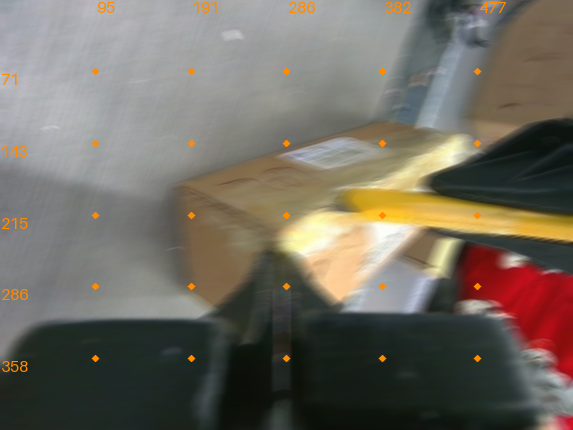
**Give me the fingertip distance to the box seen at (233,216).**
2.7 centimetres

